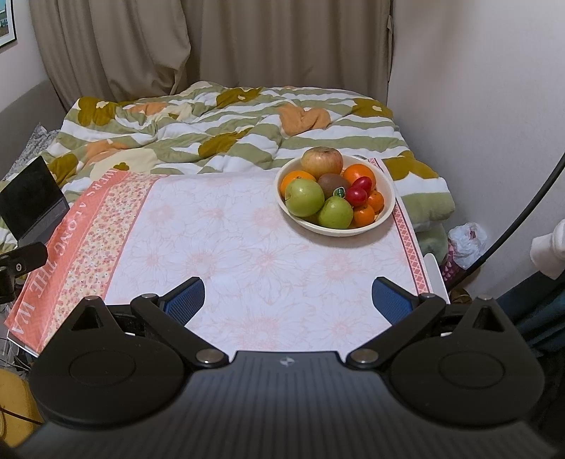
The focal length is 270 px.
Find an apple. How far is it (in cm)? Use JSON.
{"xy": [304, 198], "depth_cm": 35.8}
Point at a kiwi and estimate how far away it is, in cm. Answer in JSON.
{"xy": [330, 182], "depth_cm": 39.6}
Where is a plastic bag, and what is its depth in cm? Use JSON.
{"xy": [469, 238], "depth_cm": 70.9}
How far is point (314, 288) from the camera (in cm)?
34.0
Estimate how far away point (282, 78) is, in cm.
138.6
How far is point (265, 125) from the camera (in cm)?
91.3
